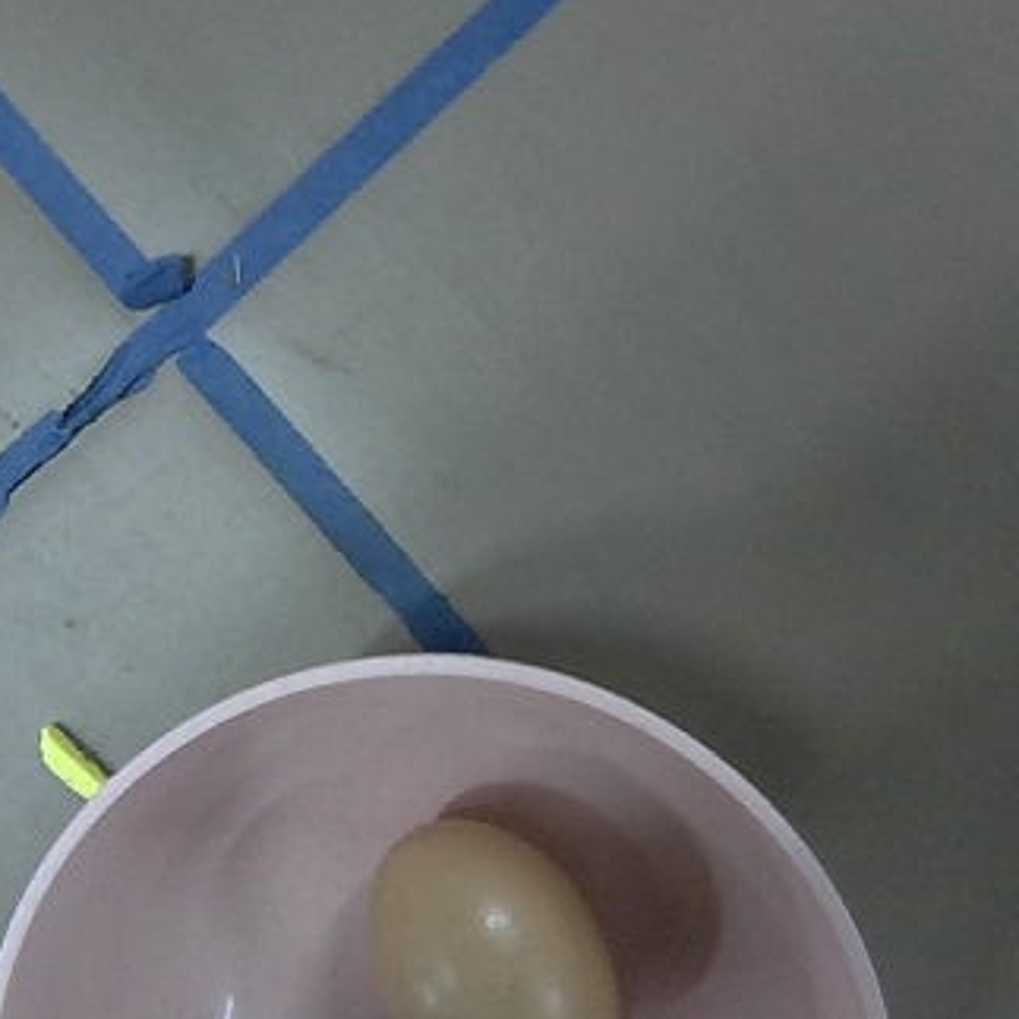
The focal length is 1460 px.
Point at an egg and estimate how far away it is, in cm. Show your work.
Location: (490, 963)
Edge pixels: (392, 1016), (592, 915)
Size in the image = √((592 - 392)² + (1016 - 915)²) = 224 px
Actual size ≈ 4.0 cm
Distance from the camera = focal length × actual size / size in the image = 1460 × 4.0 / 224 = 26.1 cm
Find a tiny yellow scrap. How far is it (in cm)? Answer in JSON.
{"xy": [64, 755], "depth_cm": 28.9}
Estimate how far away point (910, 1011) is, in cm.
28.6
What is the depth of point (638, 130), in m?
0.276
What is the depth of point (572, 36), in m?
0.275
